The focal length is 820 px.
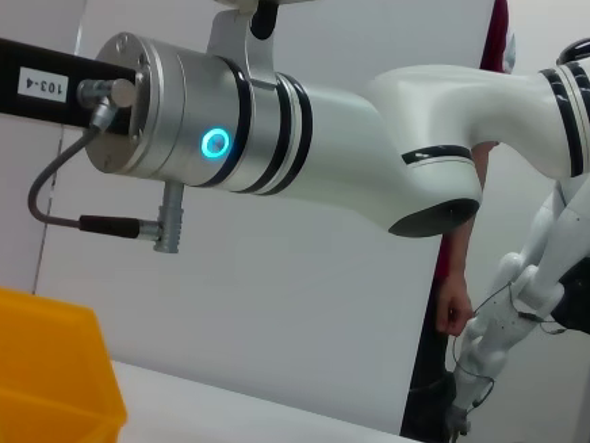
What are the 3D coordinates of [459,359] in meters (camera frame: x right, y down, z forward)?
(0.399, 0.336, 2.009)

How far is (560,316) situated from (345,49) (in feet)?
4.485

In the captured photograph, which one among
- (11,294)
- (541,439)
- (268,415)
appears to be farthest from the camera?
(541,439)

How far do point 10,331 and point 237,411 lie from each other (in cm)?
30.0

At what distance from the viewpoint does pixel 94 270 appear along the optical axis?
34.02 inches

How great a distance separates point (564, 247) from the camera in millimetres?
1876

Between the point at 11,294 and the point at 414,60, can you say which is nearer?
the point at 11,294

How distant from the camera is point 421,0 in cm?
80.7

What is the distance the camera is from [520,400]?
243.3 cm

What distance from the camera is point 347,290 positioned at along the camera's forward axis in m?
0.825

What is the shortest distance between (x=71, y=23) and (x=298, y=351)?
40.6cm

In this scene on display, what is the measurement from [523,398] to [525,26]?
1123 mm

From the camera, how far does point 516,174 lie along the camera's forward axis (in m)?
2.596

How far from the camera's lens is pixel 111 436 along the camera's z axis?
1.621 ft

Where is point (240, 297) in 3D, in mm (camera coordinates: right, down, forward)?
(-56, 78, 840)

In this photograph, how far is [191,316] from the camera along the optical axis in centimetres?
84.8

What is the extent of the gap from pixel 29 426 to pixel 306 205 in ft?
1.291

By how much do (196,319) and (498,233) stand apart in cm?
191.6

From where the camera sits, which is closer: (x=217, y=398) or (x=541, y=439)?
(x=217, y=398)

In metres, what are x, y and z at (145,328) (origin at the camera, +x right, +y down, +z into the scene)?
(-0.156, 0.112, 0.856)

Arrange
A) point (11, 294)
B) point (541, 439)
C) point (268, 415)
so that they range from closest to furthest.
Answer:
1. point (11, 294)
2. point (268, 415)
3. point (541, 439)

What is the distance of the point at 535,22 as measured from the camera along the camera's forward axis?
8.379ft

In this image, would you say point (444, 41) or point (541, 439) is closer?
point (444, 41)
